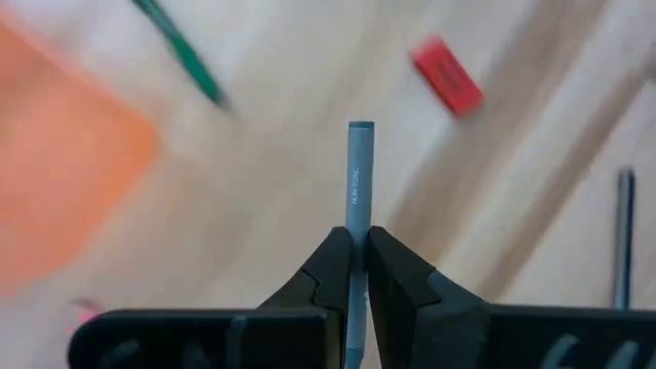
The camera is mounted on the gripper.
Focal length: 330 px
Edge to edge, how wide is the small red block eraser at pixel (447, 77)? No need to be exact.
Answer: about 2 cm
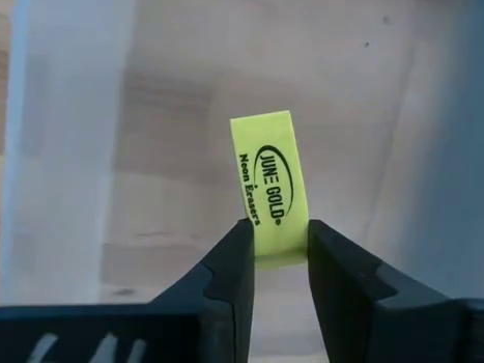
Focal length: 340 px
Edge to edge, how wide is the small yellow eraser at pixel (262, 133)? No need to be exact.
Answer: about 2 cm
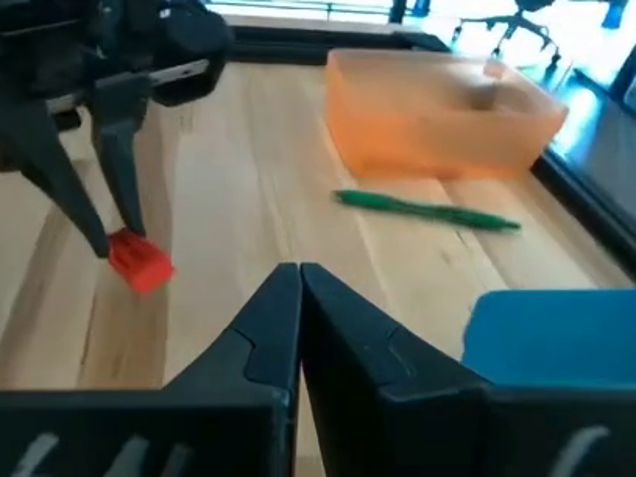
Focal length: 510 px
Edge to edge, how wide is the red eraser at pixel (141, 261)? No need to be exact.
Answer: about 2 cm
